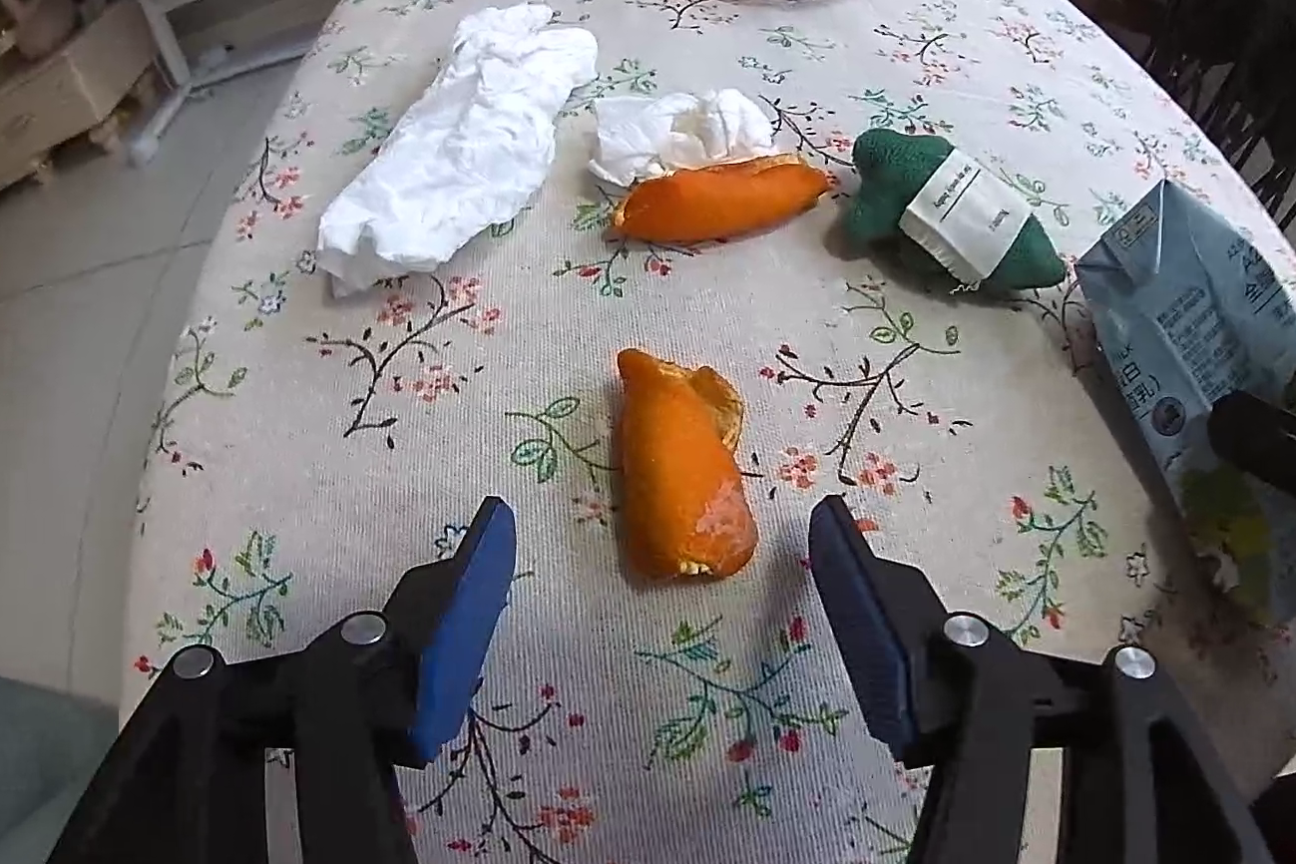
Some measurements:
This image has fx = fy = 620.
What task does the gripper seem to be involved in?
Clearing rubbish off a table

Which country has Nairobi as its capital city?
Nairobi is the capital city of Kenya.

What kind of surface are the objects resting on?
They are on a table covered with a pale, floral-patterned cloth.

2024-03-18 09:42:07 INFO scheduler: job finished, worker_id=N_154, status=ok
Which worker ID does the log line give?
N_154

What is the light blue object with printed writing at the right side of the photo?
A drink carton

Please check if the orange peel at 682,469's width goes beyond 6 cm. (yes/no)
No

